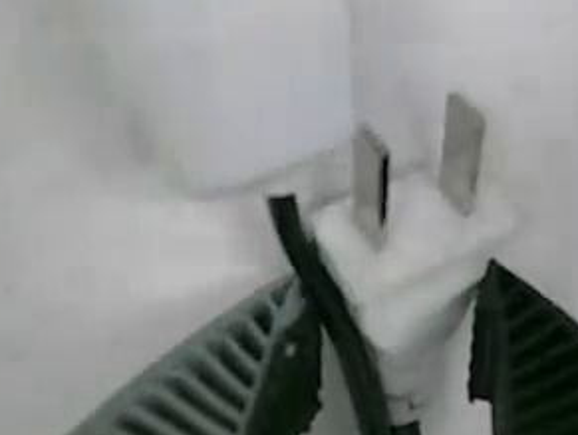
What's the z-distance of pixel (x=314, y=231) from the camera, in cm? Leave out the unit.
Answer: 12.1
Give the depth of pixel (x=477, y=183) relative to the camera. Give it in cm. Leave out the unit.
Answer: 11.9
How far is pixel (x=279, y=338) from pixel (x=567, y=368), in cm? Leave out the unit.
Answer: 3.5
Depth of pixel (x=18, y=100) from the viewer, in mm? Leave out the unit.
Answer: 107
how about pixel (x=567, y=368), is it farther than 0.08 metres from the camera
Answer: Yes
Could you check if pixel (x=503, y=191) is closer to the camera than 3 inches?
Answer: No
